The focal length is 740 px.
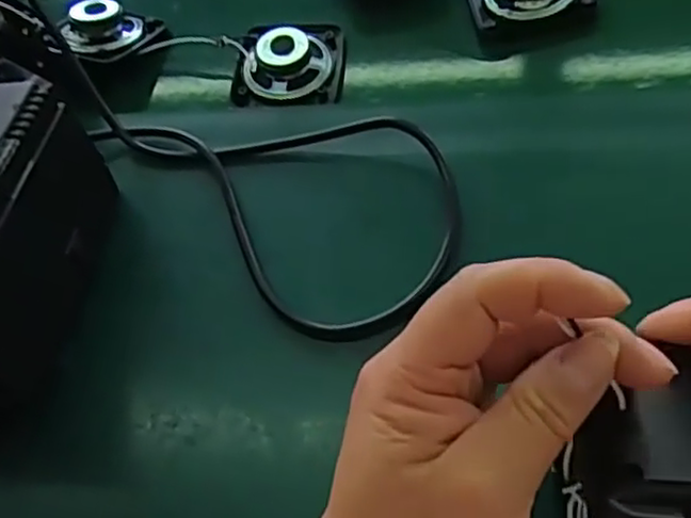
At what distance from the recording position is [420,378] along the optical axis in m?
0.20

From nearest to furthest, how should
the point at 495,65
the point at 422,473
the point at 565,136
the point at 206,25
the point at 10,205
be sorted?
the point at 422,473 → the point at 10,205 → the point at 565,136 → the point at 495,65 → the point at 206,25

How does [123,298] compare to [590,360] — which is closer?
[590,360]

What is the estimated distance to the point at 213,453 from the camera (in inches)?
12.86

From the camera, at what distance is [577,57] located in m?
0.43

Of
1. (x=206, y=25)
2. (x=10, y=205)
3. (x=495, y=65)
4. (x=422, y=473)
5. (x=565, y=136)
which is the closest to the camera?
(x=422, y=473)

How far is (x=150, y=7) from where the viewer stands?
0.51 metres

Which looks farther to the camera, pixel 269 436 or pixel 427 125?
pixel 427 125

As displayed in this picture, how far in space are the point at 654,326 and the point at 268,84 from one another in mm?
287

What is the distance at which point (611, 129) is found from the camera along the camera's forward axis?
397 mm

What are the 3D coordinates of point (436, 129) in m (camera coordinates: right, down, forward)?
(0.051, -0.072, 0.411)

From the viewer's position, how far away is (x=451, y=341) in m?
0.20

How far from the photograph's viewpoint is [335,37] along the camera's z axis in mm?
469

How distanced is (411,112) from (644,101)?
0.13m

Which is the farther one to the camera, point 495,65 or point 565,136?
point 495,65

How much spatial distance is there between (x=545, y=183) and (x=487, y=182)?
3.0cm

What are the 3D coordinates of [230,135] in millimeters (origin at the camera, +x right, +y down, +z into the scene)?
(-67, -72, 430)

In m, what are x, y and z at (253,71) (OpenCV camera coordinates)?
(-0.057, -0.116, 0.457)

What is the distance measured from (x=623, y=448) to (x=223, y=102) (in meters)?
0.32

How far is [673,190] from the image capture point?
0.37 m

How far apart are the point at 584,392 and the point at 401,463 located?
0.182 ft

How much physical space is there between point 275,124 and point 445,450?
0.28m

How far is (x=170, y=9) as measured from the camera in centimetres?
51.1
